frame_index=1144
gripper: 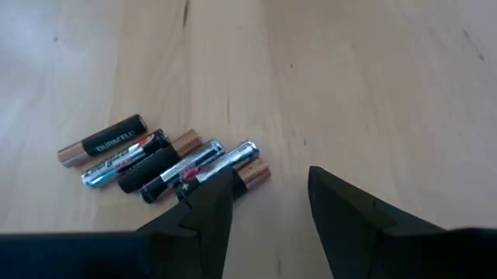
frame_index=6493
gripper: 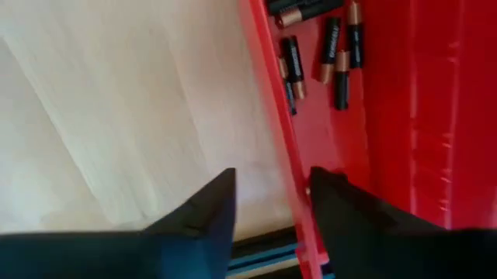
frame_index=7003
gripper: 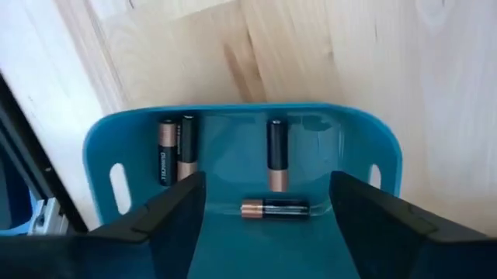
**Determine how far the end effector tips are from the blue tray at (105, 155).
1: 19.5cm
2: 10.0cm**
2: 10.0cm

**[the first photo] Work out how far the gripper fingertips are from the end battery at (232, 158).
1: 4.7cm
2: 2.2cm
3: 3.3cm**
2: 2.2cm

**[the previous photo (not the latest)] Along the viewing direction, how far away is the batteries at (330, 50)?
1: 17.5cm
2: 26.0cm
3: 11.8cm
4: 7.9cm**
1: 17.5cm

